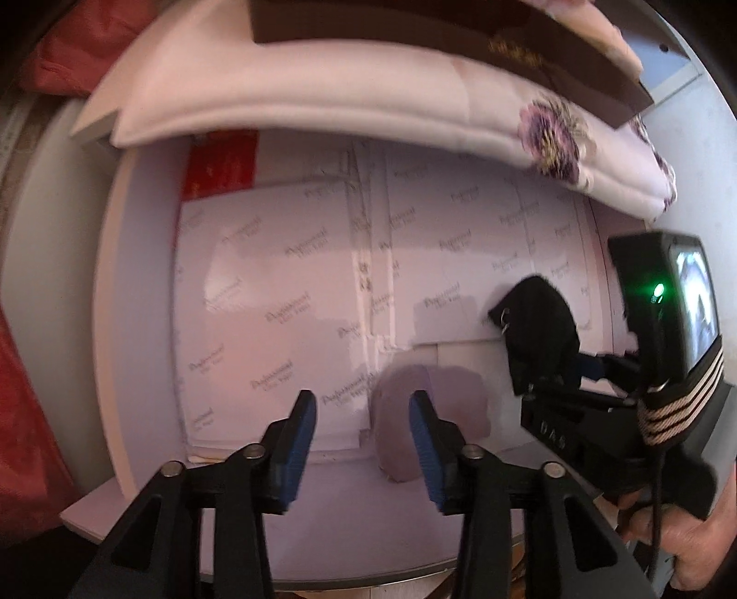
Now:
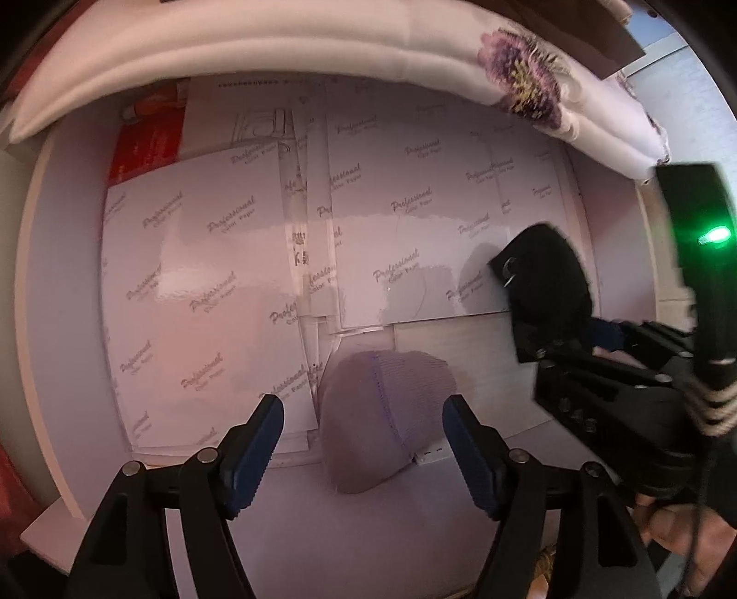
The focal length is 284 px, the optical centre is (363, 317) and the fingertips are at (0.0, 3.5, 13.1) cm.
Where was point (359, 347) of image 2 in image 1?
[409, 361]
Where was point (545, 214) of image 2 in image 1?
[565, 251]
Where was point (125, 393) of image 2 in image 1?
[190, 390]
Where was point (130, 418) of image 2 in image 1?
[192, 413]
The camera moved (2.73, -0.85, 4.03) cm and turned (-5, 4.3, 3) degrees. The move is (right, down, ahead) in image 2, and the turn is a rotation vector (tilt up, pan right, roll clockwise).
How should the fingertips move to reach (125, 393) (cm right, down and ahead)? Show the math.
Match in image 1: (190, 390)
Lens distortion: too large to triangulate
Depth by eye ≈ 14.5 cm
Right of the camera ≈ -17.2 cm
Down from the camera ≈ 5.5 cm
Offset = (right, down, depth) - fingertips = (-17.2, 5.5, 14.5) - (0.0, 3.5, 13.1) = (-17.2, 2.0, 1.4) cm
Between the fingers? no
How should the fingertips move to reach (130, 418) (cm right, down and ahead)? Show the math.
Match in image 1: (192, 413)
Lens distortion: too large to triangulate
Depth by eye ≈ 14.6 cm
Right of the camera ≈ -17.2 cm
Down from the camera ≈ 7.4 cm
Offset = (right, down, depth) - fingertips = (-17.2, 7.4, 14.6) - (0.0, 3.5, 13.1) = (-17.2, 3.9, 1.5) cm
Between the fingers? no
